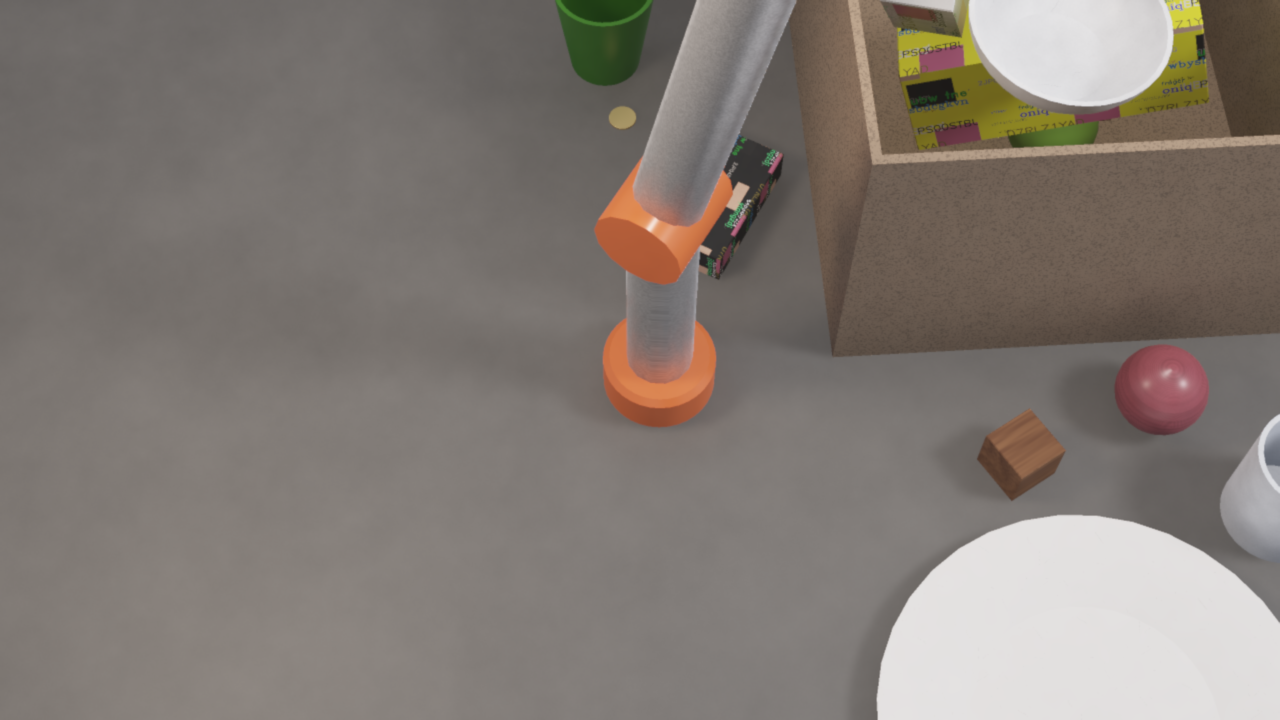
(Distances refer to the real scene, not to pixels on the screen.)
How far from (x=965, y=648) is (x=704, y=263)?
0.302 m

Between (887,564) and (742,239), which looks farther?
(742,239)

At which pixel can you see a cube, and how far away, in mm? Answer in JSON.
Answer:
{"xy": [1020, 454], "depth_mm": 1110}

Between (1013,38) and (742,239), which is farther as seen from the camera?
(742,239)

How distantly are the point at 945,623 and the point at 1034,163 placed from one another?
27.9 cm

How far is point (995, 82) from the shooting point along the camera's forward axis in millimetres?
1150

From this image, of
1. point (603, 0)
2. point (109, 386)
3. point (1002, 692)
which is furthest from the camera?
point (603, 0)

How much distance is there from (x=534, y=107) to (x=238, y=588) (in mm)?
395

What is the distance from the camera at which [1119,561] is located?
1.102 m

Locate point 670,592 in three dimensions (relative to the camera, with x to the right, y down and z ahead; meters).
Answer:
(0.018, 0.140, 1.104)

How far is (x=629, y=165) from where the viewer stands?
1250mm

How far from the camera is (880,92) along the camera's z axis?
1277mm

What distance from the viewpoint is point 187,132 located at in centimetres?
126.1

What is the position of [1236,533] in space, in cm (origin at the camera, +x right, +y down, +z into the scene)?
(36.4, 10.6, 111.5)

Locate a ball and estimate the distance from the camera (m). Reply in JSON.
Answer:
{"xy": [1161, 389], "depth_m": 1.111}

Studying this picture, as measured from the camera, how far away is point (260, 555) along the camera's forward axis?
43.84 inches

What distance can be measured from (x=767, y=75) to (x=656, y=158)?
1.272 feet

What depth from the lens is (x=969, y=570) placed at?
1096 mm

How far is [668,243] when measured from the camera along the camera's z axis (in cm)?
96.3
